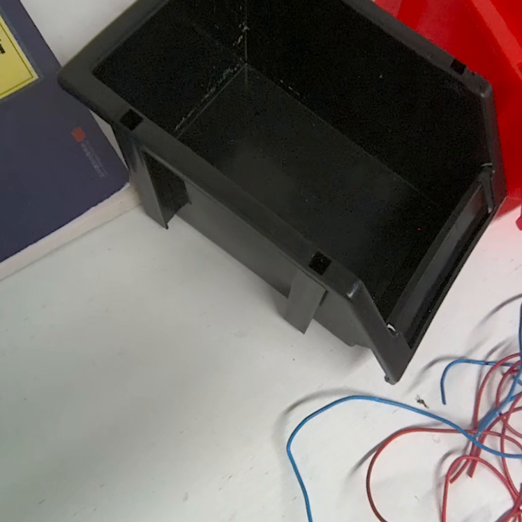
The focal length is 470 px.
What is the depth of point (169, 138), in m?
0.178
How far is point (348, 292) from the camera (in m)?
0.175
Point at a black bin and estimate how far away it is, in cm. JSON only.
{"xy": [278, 118], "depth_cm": 27.5}
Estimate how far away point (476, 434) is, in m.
0.241
